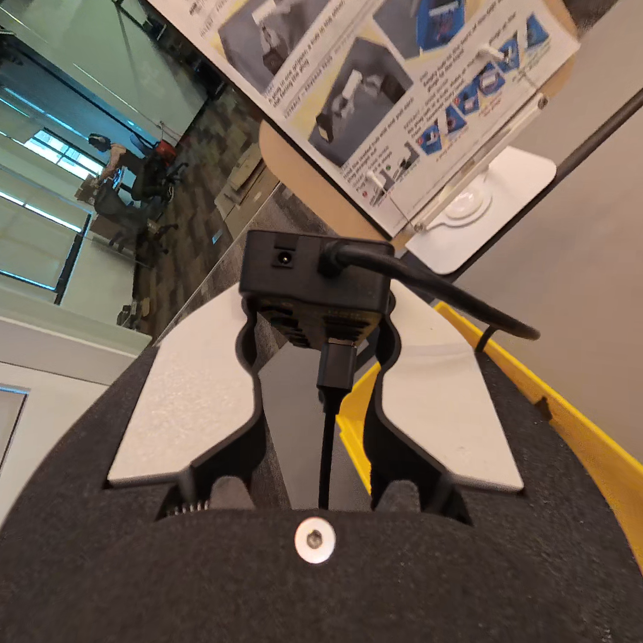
depth diff the surface at (x=32, y=246) - the surface at (x=526, y=13): 3.48 meters.
Euclidean distance the surface at (x=16, y=330) to the surface at (x=32, y=246): 1.93 meters.
depth order the surface at (x=107, y=216) vs the surface at (x=16, y=330) - farther: The surface at (x=107, y=216).
